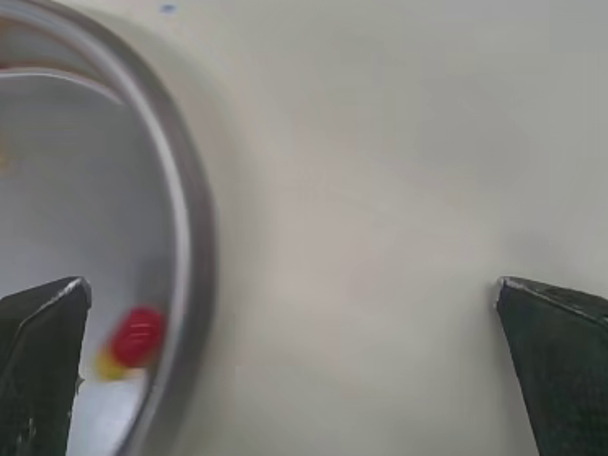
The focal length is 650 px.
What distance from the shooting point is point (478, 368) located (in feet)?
0.346

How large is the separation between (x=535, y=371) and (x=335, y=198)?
42 millimetres

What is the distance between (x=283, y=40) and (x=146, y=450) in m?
0.073

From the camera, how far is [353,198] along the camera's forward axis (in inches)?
4.43

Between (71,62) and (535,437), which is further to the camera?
(71,62)

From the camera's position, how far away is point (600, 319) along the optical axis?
81mm

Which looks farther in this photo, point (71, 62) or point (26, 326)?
point (71, 62)

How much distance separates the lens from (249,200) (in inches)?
4.48

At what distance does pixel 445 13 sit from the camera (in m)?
0.112

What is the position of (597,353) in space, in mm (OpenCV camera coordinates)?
(34, 15, 79)

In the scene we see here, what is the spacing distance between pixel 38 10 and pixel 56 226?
0.128 feet

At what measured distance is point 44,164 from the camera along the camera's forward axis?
121mm

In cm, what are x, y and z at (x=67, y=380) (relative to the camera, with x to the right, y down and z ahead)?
(-3.4, 2.2, 9.0)

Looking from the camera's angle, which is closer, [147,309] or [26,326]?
[26,326]

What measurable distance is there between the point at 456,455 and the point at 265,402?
32 millimetres

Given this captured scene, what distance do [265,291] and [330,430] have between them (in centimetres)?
2.6

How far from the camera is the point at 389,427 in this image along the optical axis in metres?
0.106

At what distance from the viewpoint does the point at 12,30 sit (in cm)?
11.0

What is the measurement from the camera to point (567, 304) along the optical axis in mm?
89

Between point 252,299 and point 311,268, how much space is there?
0.012 meters

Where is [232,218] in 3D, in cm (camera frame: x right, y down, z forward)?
(-1.3, -0.2, 11.4)
